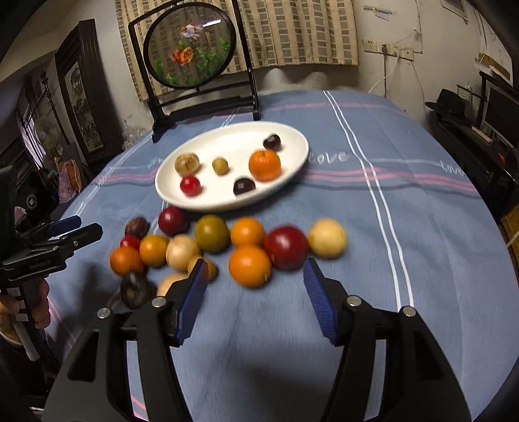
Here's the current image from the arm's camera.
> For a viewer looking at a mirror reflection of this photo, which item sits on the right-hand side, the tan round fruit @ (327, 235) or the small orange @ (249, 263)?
the small orange
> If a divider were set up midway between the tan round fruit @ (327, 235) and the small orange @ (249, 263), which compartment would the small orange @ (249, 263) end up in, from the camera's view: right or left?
left
